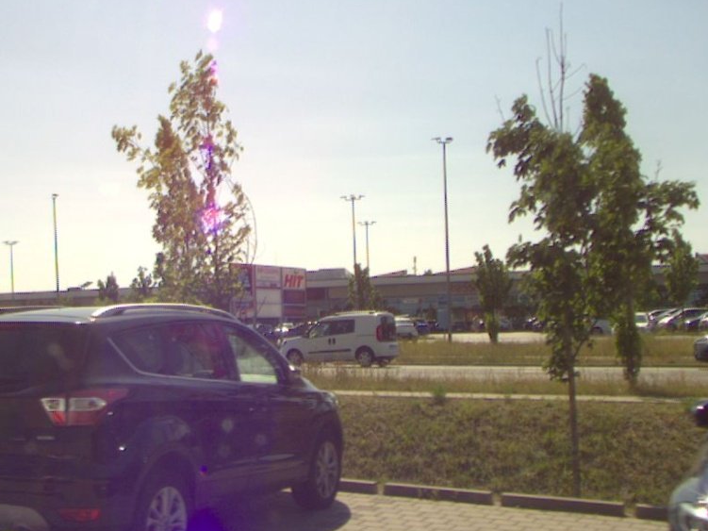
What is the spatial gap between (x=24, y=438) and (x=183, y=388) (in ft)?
3.83

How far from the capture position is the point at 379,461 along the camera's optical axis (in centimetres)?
1564

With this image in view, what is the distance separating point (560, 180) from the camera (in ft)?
36.3

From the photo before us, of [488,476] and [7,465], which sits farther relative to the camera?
[488,476]

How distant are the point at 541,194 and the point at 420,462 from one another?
5739 millimetres

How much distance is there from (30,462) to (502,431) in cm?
1162

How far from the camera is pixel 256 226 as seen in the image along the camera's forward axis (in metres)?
14.2

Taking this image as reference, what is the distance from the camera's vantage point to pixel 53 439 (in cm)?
499

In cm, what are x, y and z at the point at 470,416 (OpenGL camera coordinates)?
(195, -249, -1630)

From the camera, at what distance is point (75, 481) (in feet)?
16.3

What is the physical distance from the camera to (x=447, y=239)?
5037cm

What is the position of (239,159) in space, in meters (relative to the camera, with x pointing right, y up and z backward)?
(-1.84, 1.62, -14.84)

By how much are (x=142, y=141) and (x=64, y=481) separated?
1015 cm

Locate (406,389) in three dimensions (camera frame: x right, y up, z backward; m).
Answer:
(1.13, -2.70, -21.08)

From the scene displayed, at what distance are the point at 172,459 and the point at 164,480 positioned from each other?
0.37 m

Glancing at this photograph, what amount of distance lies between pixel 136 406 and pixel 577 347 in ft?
27.7

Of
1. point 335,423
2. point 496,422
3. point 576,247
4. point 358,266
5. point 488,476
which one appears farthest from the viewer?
point 358,266

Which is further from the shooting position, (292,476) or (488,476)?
(488,476)

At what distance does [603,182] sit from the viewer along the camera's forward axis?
13391 millimetres

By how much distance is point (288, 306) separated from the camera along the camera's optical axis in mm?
53263

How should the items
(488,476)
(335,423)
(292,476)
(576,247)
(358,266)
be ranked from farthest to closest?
(358,266) → (488,476) → (576,247) → (335,423) → (292,476)

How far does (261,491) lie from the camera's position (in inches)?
273

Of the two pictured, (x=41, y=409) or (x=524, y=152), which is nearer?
(x=41, y=409)
